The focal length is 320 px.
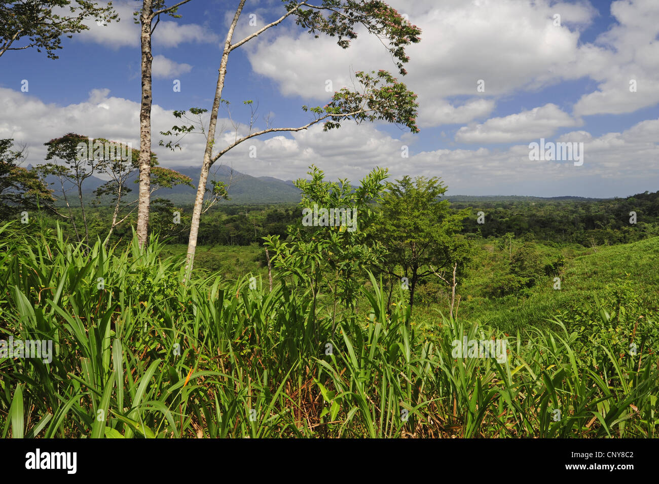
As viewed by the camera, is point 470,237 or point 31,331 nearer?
point 31,331

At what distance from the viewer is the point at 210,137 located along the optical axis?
6762mm

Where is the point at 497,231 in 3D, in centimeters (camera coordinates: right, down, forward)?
(2435, -155, 4675)

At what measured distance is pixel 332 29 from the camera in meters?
8.75

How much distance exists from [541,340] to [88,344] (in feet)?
11.3

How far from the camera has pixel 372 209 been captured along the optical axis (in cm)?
252

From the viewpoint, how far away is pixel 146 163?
562 centimetres

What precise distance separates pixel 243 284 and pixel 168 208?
1490 centimetres

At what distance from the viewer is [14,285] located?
2193 millimetres

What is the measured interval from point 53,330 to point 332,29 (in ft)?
31.1

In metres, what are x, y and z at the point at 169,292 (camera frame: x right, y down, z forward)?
(-1.29, 0.40, 2.58)

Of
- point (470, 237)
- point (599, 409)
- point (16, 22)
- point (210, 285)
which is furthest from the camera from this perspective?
point (470, 237)

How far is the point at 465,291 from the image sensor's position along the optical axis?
2406 cm

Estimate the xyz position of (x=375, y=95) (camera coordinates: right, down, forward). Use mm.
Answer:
(1137, -3593, 7887)

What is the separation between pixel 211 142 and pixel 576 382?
6.91m

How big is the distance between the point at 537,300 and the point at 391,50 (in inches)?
600

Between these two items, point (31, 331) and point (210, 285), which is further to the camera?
point (210, 285)

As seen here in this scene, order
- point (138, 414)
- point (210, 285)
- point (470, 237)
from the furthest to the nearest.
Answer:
point (470, 237)
point (210, 285)
point (138, 414)

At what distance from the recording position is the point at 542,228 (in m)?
46.8

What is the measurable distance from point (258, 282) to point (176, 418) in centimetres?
163

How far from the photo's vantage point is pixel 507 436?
76.1 inches

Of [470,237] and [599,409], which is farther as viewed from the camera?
[470,237]

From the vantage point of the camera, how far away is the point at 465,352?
7.39 ft
